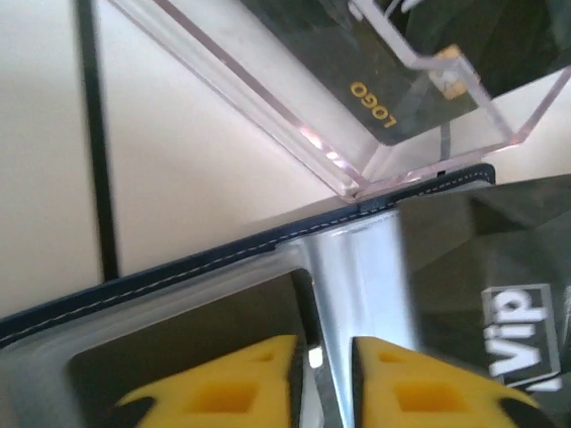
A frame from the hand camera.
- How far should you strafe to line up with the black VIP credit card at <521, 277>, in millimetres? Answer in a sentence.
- Seen from the wrist camera, the black VIP credit card at <521, 277> is offset from the fingertips by 55 millimetres right.
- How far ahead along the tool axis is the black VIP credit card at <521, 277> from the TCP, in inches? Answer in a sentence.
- The fingertips would draw level with the black VIP credit card at <521, 277> after a forward move of 0.9 inches.
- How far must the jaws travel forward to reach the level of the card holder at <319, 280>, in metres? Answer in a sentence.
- Moving straight along its axis, the tool tip reaches the level of the card holder at <319, 280> after 0.017 metres.
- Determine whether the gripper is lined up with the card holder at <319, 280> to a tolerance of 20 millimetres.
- Yes.
